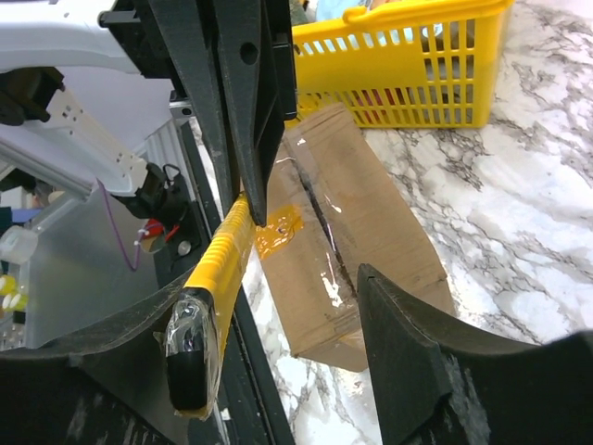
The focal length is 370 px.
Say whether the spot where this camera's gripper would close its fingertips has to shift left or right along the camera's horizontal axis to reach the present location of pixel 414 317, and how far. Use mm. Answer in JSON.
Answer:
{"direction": "right", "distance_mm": 35}

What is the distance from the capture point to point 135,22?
26.0 centimetres

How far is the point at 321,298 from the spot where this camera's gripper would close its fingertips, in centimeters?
19.1

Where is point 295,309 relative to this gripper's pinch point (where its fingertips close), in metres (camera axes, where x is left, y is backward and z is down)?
(-0.002, -0.190, 0.059)

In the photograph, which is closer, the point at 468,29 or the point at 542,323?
the point at 468,29

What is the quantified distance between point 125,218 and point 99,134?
347mm

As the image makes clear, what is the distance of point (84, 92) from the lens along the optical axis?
0.768 meters

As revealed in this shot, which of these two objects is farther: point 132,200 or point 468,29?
point 132,200

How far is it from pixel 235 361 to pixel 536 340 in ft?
1.305

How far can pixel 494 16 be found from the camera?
1.108 feet

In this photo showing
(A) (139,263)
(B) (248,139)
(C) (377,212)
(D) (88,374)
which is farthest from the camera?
(A) (139,263)

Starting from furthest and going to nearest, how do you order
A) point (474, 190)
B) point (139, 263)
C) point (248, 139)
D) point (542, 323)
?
1. point (139, 263)
2. point (474, 190)
3. point (542, 323)
4. point (248, 139)

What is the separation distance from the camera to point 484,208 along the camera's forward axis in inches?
18.88

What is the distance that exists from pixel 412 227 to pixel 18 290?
3.262 ft

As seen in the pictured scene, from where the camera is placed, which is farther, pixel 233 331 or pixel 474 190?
pixel 233 331

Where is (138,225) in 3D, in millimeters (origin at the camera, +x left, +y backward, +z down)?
(348, -786, 3)

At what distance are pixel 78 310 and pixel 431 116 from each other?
0.777 metres

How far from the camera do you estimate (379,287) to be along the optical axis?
115mm

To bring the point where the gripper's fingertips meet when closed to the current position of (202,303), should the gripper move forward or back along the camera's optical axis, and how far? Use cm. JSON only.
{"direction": "back", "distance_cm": 4.9}

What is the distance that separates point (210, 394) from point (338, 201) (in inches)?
11.34

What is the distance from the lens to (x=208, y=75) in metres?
0.167

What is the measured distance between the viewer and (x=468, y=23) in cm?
35.8

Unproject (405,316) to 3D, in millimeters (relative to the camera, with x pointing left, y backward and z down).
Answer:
(-27, -91, 23)

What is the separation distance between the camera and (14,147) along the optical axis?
0.765 metres

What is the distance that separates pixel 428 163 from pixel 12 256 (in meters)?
1.010

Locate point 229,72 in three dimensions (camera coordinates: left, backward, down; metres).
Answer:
(0.032, -0.168, -0.070)

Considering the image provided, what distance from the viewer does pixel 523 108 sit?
51.1 centimetres
